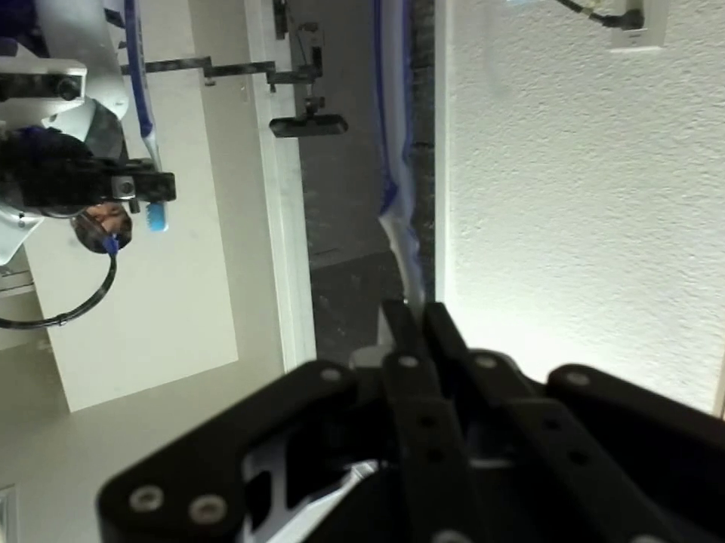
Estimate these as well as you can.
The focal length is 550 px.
Can you tell how far pixel (292, 347) is from the camera? Measure in millimeters.

2505

What's the camera's distance to pixel (479, 193)? Measure in millimeters.

1068

From the camera's point of view, how much farther is pixel (294, 315) than pixel (68, 29)? Measure in millimeters.

1559

I'd like the distance from the camera to pixel (180, 419). Measure in millimeters.

2407

Relative to the camera, is pixel (710, 194) farther off than pixel (587, 243)? Reply YES or NO.

NO.

